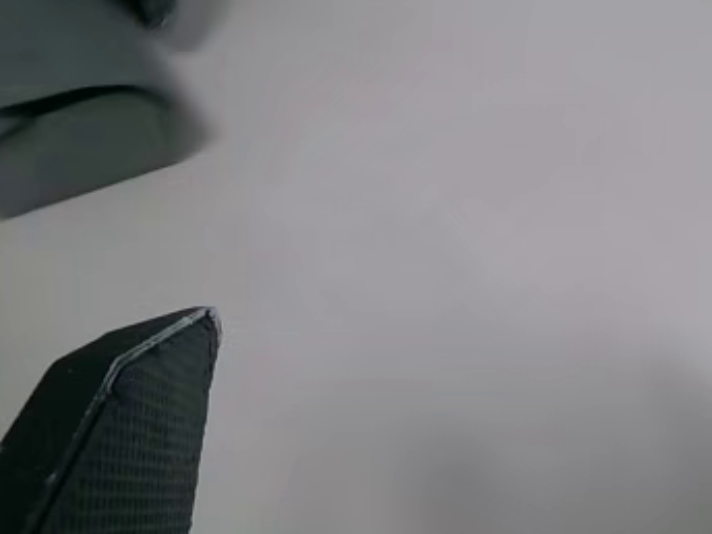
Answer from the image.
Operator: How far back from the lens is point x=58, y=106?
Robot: 0.233 metres.
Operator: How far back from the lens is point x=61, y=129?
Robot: 0.234 metres.
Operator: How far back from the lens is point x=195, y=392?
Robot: 0.096 metres.
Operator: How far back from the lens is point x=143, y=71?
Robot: 0.247 metres.
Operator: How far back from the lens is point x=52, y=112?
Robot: 0.231 metres.
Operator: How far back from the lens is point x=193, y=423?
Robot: 0.095 metres.
